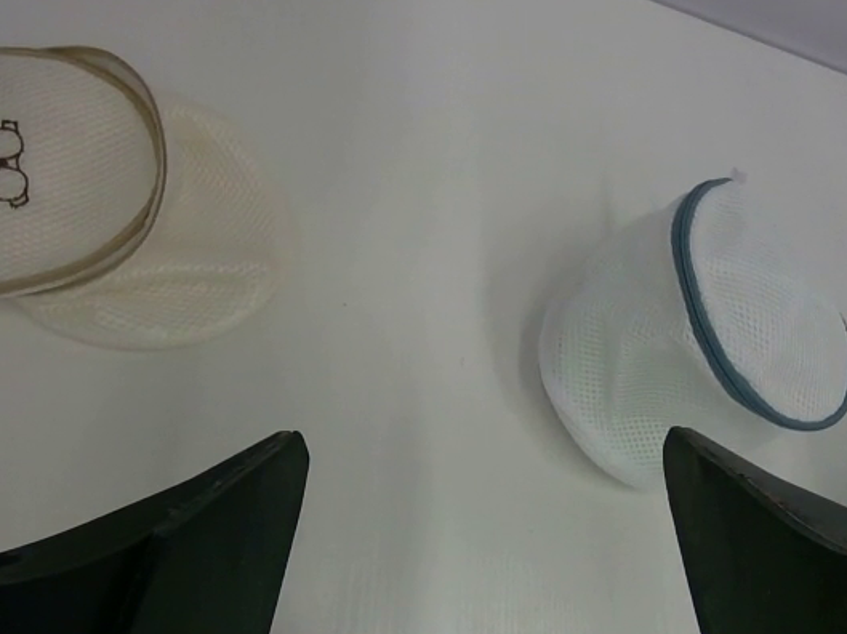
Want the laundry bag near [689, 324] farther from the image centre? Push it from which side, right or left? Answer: Left
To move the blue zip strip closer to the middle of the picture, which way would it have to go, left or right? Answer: Left
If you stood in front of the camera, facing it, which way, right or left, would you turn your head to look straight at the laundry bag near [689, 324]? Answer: Left
